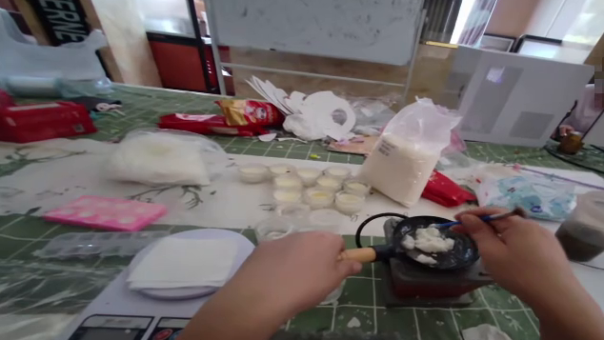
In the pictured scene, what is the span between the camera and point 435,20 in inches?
84.26

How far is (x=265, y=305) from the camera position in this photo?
17.1cm

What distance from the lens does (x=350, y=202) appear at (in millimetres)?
522

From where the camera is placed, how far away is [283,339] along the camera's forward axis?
0.306 m

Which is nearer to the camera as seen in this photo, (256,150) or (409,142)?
(409,142)

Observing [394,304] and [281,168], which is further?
[281,168]

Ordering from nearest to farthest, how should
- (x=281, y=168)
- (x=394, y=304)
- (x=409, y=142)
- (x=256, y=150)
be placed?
(x=394, y=304) < (x=409, y=142) < (x=281, y=168) < (x=256, y=150)

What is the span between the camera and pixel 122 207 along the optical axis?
526mm

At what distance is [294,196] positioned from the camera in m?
0.536

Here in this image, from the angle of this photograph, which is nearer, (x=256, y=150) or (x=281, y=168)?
(x=281, y=168)

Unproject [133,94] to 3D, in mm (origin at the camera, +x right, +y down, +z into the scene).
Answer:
(-517, -312, 1158)

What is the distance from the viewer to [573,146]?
833 mm

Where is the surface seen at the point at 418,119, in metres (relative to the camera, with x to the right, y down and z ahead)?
(0.196, -0.114, 0.484)

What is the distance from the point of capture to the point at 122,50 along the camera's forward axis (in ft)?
8.898

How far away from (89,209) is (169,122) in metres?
0.399

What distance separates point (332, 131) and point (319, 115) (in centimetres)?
8.9

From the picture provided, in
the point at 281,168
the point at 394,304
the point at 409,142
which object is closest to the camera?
the point at 394,304

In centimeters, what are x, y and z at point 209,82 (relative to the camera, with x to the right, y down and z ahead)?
(-81.3, -106.4, 320.8)

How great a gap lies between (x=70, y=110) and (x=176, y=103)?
1.091 feet

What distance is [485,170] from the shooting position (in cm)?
61.8

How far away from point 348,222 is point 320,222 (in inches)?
2.06

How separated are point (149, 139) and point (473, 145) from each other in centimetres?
81.1

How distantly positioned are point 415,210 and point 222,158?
414 millimetres
